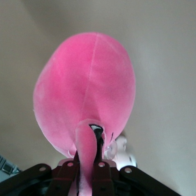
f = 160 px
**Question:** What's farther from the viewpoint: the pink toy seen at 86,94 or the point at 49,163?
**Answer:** point at 49,163

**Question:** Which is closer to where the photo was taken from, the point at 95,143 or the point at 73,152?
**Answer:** point at 95,143

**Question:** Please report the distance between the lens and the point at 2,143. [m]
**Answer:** 0.785

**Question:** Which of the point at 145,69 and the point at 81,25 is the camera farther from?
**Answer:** point at 145,69

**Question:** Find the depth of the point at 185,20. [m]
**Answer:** 0.395

